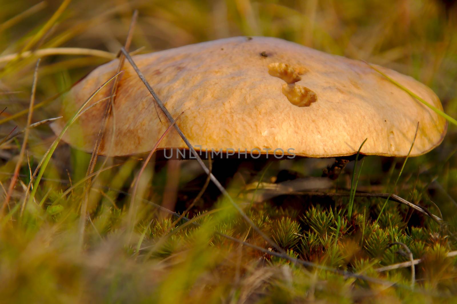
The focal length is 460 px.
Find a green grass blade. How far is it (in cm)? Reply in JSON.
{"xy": [58, 140], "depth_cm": 10.8}
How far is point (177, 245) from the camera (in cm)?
10.3
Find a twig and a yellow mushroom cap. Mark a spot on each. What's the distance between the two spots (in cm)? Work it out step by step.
Twig: at (282, 255), depth ≈ 9.5 cm
Yellow mushroom cap: at (258, 102), depth ≈ 10.0 cm
Difference in the image plane ≈ 3.3 cm
Depth difference = 10.0 - 9.5 = 0.5 cm
Distance = √(difference in the image plane² + depth difference²) = √(3.3² + 0.5²) = 3.3 cm
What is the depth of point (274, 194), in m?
0.13
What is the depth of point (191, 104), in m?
0.10
